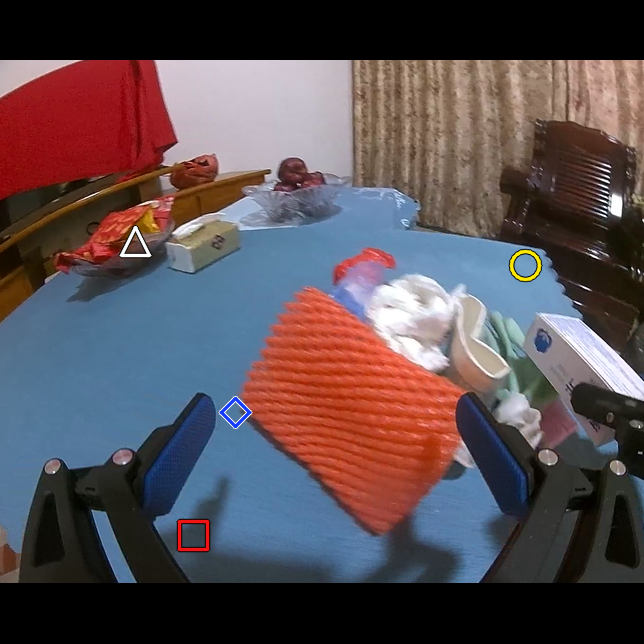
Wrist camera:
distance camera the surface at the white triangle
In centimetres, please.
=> 44.2 cm
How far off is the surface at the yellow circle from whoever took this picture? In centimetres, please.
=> 38.5 cm
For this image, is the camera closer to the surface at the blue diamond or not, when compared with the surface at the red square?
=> no
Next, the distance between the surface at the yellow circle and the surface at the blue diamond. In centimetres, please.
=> 46.1 cm
